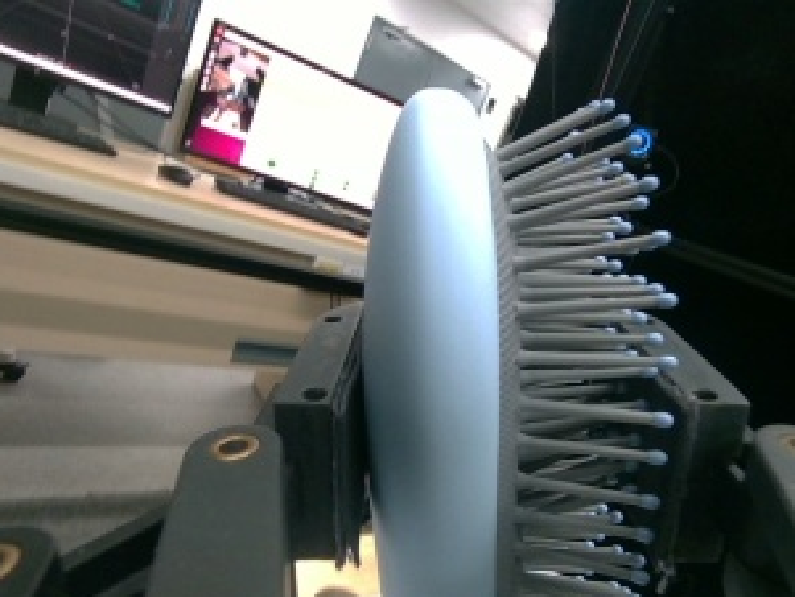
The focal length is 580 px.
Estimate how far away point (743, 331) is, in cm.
119.3
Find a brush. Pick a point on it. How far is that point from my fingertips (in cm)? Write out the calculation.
Where the fingertips would meet: at (475, 355), depth: about 11.4 cm
Brush: at (500, 431), depth: about 7.5 cm
Forward = object depth - fingertip depth = 7.5 - 11.4 = -3.9 cm
Right of the fingertips: about 0.0 cm
Down from the fingertips: about 0.8 cm
Straight-line distance = sqrt(forward^2 + right^2 + down^2) = sqrt((-3.9)^2 + 0.0^2 + 0.8^2) = 4.0 cm
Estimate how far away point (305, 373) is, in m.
0.086
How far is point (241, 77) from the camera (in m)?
1.554
